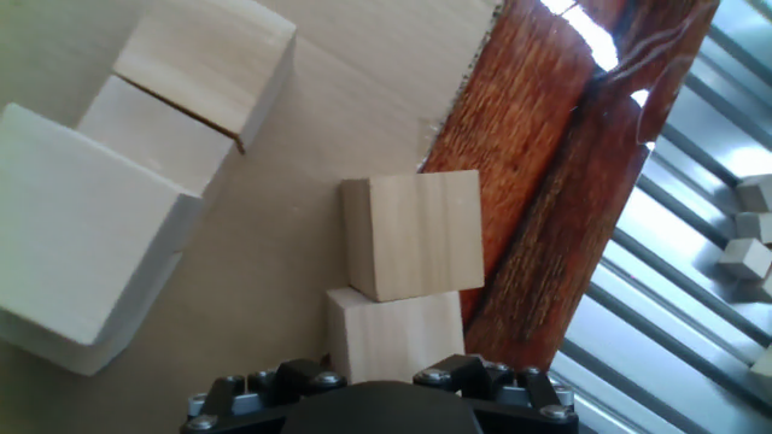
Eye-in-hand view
How wide do my fingers need to spread to hold the tiny wooden cube seen at [411, 212] (mm)? Just the number.
73

How far from the camera would you say the tiny wooden cube seen at [411, 212] is (mm)? Just the number.
265

